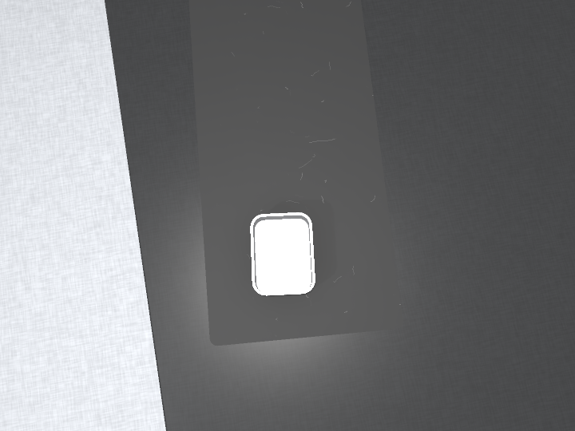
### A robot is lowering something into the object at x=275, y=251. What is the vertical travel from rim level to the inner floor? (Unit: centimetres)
2.4

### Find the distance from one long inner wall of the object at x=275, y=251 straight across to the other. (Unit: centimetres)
6.3

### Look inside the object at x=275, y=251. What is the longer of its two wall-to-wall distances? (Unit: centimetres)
8.4

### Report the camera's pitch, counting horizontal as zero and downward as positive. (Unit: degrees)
80

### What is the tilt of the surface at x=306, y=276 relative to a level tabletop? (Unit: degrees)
1

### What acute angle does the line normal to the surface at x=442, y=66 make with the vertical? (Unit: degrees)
0

